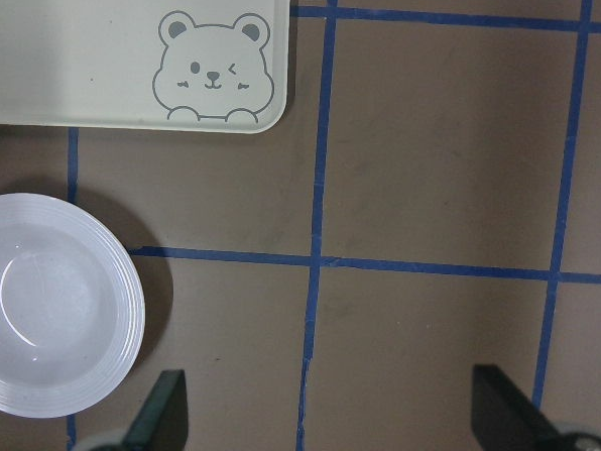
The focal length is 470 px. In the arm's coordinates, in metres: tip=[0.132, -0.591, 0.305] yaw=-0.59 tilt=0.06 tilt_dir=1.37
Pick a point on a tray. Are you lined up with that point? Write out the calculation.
Tray: at (158, 47)
Going straight down, the gripper lands at: (311, 249)
Error right in the picture ~ -0.140 m
Error up in the picture ~ 0.196 m
Picture right, in the arm's axes = (cos(yaw), sin(yaw)) = (cos(-0.59), sin(-0.59)) = (0.831, -0.556)
Picture up, in the arm's axes = (-sin(yaw), cos(yaw)) = (0.556, 0.831)
Move = error right * picture right + error up * picture up = -0.140 * (0.831, -0.556) + 0.196 * (0.556, 0.831) = (-0.007, 0.241) m
New position = tip + move = (0.132, -0.591) + (-0.007, 0.241) = (0.125, -0.350) m
Distance to move = sqrt((-0.007)**2 + 0.241**2) = 0.241 m
Lined up (within 0.02 m)? 0.241 >= 0.02, so no
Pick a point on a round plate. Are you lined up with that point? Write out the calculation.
Round plate: at (54, 297)
Going straight down, the gripper lands at: (311, 249)
Error right in the picture ~ -0.259 m
Error up in the picture ~ -0.043 m
Picture right, in the arm's axes = (cos(yaw), sin(yaw)) = (cos(-0.59), sin(-0.59)) = (0.831, -0.556)
Picture up, in the arm's axes = (-sin(yaw), cos(yaw)) = (0.556, 0.831)
Move = error right * picture right + error up * picture up = -0.259 * (0.831, -0.556) + (-0.043) * (0.556, 0.831) = (-0.239, 0.108) m
New position = tip + move = (0.132, -0.591) + (-0.239, 0.108) = (-0.107, -0.483) m
Distance to move = sqrt((-0.239)**2 + 0.108**2) = 0.262 m
Lined up (within 0.02 m)? 0.262 >= 0.02, so no
